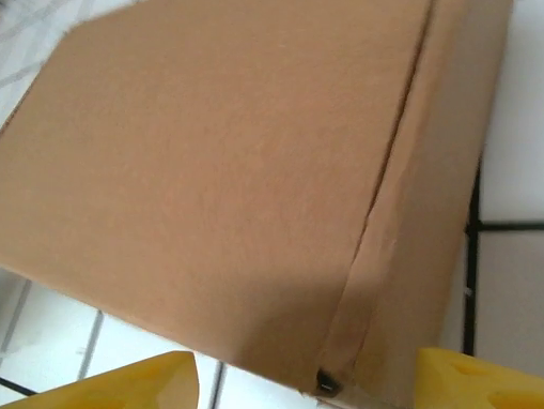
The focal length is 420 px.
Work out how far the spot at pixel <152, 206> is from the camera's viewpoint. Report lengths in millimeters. 147 mm.
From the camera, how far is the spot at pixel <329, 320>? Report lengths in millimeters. 91 mm.
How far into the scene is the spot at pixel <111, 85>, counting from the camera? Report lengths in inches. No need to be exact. 8 in.
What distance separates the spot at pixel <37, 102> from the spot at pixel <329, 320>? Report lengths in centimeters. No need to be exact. 24 cm.
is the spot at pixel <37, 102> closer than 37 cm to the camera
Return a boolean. True
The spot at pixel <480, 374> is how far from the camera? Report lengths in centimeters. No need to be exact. 7 cm.
